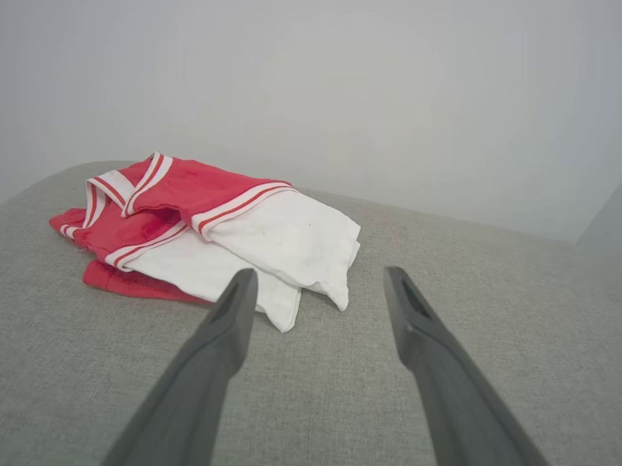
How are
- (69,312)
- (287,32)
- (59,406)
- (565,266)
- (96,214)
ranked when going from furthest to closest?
1. (287,32)
2. (565,266)
3. (96,214)
4. (69,312)
5. (59,406)

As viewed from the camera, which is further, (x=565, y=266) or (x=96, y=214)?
(x=565, y=266)

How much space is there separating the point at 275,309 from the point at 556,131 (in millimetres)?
666

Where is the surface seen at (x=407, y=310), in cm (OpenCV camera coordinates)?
(2.6, 2.1, 8.5)

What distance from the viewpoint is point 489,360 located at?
24.7cm

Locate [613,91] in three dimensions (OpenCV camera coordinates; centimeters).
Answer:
(56.8, -26.5, 54.5)

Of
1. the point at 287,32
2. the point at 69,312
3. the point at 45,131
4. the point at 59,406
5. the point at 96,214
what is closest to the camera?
the point at 59,406

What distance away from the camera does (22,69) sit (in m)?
0.55

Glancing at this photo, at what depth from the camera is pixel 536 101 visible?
1.845 feet

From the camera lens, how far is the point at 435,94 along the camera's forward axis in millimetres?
561

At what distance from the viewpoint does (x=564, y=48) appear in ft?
1.68

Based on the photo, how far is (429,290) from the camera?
11.81 inches

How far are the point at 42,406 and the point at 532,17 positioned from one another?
0.76 m

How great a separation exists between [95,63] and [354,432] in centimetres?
67.6

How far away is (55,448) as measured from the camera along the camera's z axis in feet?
0.56

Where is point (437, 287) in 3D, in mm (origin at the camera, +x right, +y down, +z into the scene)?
(122, 53, 306)

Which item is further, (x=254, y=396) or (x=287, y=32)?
(x=287, y=32)

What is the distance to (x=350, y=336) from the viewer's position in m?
0.25

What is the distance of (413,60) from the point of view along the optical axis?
1.744 ft

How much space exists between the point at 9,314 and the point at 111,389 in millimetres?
105

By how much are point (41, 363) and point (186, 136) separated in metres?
0.49

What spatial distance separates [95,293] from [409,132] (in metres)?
0.55
